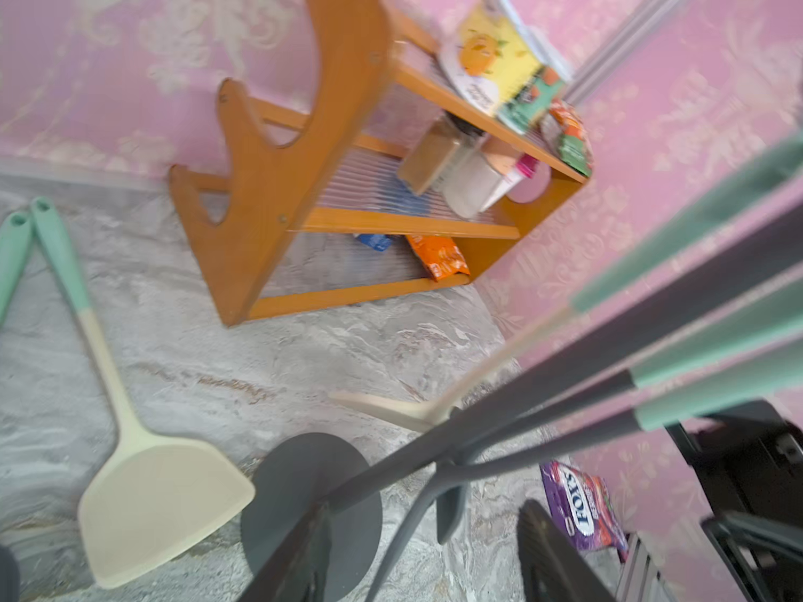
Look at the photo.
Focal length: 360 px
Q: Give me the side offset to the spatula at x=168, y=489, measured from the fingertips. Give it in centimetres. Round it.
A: Left: 19 cm.
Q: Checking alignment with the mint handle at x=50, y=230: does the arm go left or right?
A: Left.
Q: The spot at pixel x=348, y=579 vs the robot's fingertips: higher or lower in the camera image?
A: Lower.
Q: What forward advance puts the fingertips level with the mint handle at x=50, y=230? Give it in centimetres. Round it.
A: 25 cm.
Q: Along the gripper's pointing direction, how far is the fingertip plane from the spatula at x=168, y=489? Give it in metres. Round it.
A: 0.11 m.
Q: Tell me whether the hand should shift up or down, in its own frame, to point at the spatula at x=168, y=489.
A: Down.
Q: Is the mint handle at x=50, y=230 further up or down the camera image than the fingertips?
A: Up.
